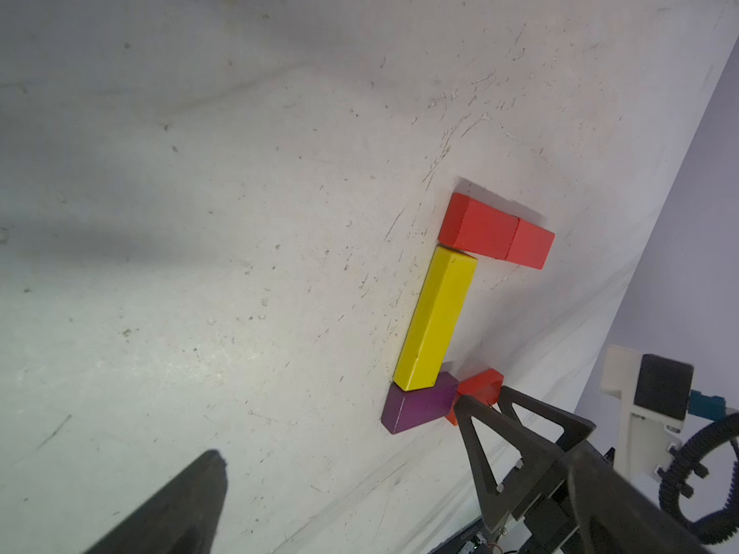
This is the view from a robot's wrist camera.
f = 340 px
Does point (557,190) lie farther from the camera than point (546,343)? Return a boolean.
false

Does point (292,166) lie farther from the camera than point (328,332)? Return a boolean.
false

Does point (65,339) lie farther from the camera than point (406,362)? Return a boolean.
false

What's the z-distance of point (260,148) from the camera? Report lengths in mm. Just the number.
135

How distant is point (557,190) from point (546,343)? Report lengths in mm. Just the number.
174

How far would I have to move to get from point (260,148) to point (65,339) in a straight line? Report lengths in mm. Just the number.
88

